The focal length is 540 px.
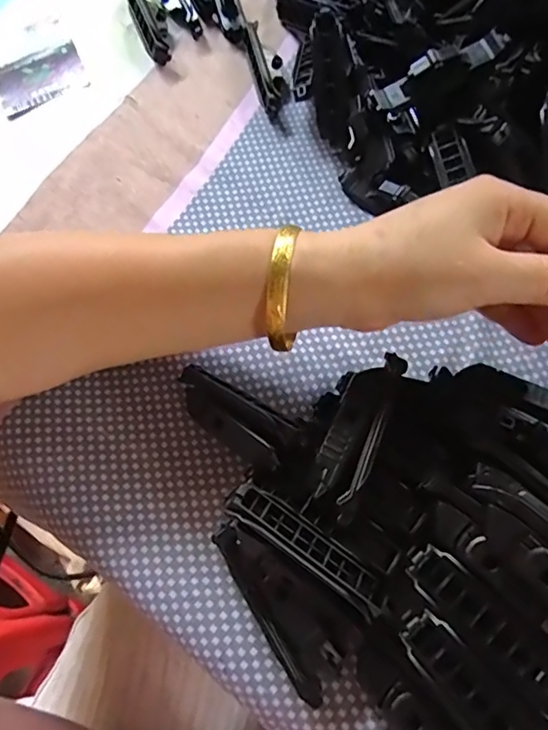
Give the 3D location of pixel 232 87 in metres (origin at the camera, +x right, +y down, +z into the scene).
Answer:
(-0.029, -0.193, 0.370)

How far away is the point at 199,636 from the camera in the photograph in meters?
0.243

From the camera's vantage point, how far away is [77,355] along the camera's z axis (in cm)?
25.8

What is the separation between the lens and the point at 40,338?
24.8 centimetres

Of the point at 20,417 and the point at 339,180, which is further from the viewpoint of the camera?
the point at 339,180

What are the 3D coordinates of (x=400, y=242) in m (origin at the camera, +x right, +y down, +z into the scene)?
(0.048, -0.046, 0.203)

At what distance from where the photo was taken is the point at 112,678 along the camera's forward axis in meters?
0.325

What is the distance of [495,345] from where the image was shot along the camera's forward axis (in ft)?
0.960

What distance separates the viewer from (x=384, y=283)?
0.207 m

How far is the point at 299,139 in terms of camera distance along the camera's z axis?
35.2cm

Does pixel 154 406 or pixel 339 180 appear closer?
pixel 154 406

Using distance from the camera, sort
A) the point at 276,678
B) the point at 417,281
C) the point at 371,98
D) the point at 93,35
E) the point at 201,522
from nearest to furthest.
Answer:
1. the point at 417,281
2. the point at 276,678
3. the point at 201,522
4. the point at 371,98
5. the point at 93,35

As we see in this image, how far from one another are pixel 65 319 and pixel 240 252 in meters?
0.088

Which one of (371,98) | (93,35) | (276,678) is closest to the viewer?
(276,678)

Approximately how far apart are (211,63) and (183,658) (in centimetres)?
38.9

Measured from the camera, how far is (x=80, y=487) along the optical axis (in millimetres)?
268

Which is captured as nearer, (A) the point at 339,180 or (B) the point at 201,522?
(B) the point at 201,522

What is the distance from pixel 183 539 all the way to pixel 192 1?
1.209 feet

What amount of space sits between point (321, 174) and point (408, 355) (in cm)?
13.4

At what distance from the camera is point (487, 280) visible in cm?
20.5

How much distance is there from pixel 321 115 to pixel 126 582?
0.944 feet

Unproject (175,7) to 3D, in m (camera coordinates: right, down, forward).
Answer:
(-0.072, -0.260, 0.385)

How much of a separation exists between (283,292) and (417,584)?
130mm
